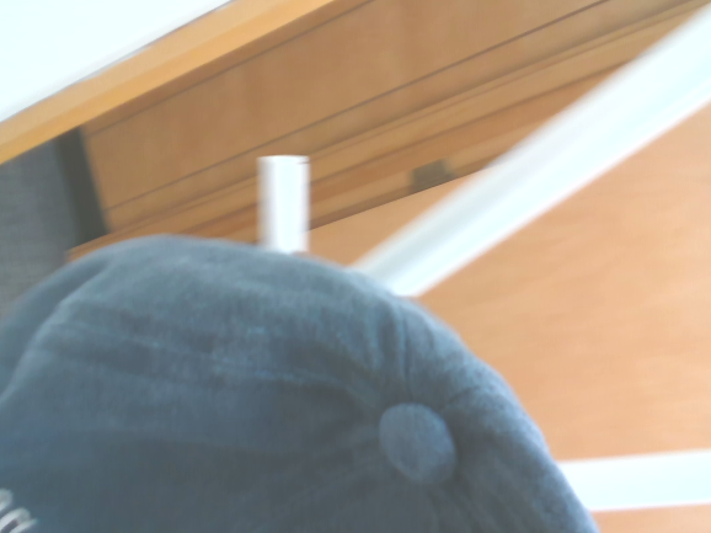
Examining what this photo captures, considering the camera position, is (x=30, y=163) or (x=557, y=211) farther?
(x=30, y=163)

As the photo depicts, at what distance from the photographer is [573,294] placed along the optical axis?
43.96 inches

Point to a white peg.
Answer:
(282,201)

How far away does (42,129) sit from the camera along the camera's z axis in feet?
2.223

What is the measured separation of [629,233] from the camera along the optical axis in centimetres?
107.0

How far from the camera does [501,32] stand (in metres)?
1.295

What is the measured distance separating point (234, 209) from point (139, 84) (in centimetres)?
98.9

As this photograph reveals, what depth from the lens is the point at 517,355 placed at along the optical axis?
3.835ft

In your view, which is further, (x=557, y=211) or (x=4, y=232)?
(x=4, y=232)

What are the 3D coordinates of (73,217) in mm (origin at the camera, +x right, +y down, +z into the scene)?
(-652, -114, 1747)

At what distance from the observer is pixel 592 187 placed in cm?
107.9

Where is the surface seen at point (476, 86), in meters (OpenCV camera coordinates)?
(0.217, -0.323, 1.330)

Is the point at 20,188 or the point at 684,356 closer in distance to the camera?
the point at 684,356

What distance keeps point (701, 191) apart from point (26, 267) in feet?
4.349

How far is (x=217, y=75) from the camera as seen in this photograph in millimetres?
1572

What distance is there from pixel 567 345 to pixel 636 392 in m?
0.116

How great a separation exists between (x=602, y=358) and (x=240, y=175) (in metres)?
0.838

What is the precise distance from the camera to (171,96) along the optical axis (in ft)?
5.362
